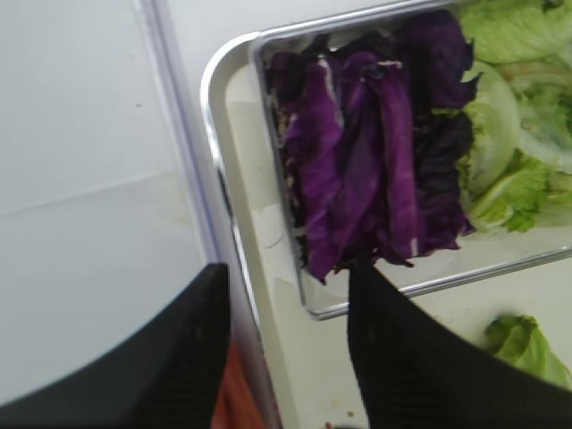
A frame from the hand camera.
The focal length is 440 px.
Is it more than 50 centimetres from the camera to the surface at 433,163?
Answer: no
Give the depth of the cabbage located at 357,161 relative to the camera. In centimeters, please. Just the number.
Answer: 21.7
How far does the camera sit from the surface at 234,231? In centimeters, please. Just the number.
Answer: 24.7
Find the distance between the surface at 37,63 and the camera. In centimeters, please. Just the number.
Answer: 22.5
